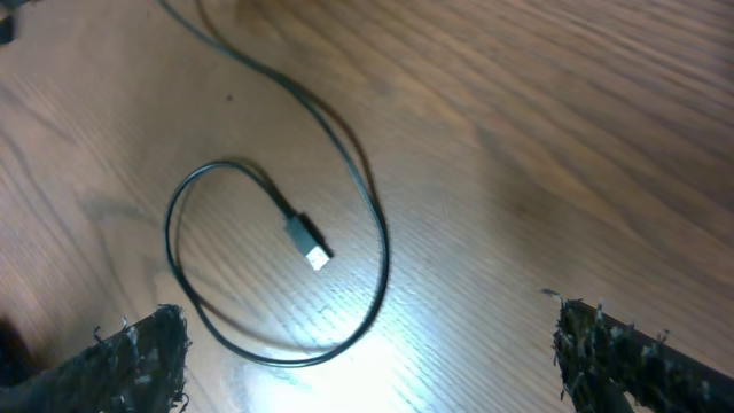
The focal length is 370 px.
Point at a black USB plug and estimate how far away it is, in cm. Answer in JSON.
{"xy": [304, 233], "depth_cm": 25.6}
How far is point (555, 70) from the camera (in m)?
0.214
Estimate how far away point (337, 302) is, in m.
0.248
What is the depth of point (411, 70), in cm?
24.6
